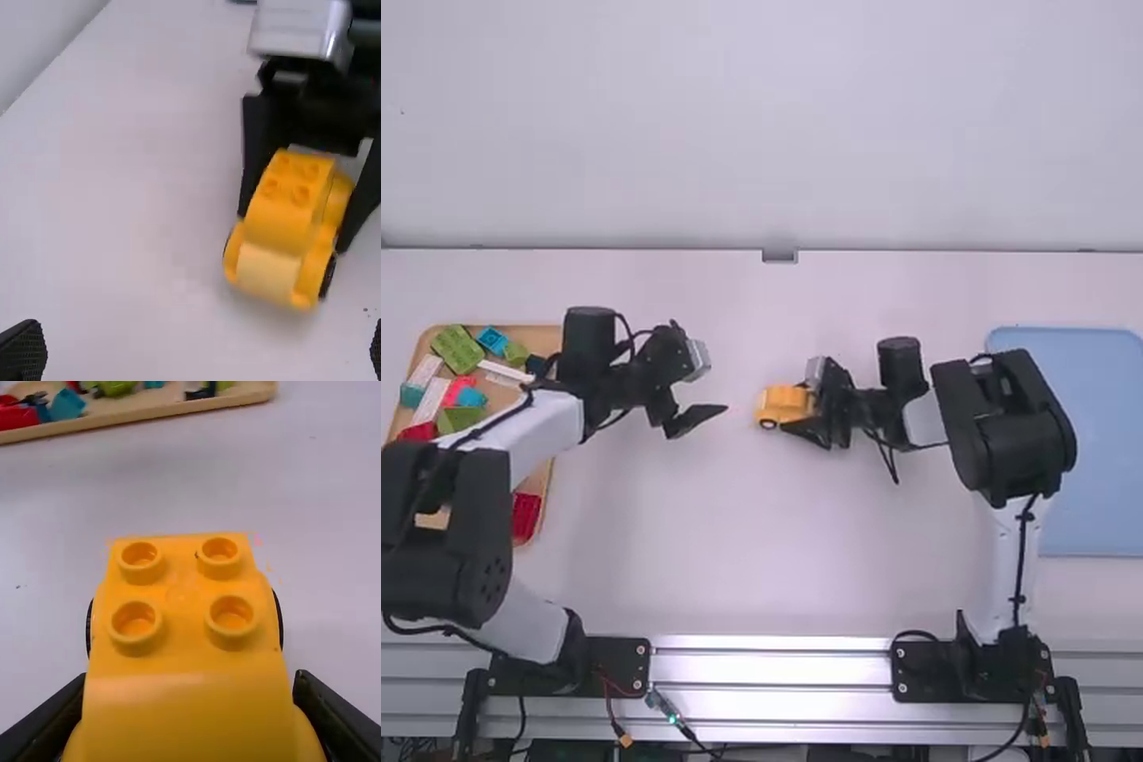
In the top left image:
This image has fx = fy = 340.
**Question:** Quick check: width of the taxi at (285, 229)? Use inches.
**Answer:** Probably around 2.0 in.

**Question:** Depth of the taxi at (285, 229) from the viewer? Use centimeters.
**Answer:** 17.0 cm or so.

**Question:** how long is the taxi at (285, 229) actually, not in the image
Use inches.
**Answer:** 3.3 in end to end.

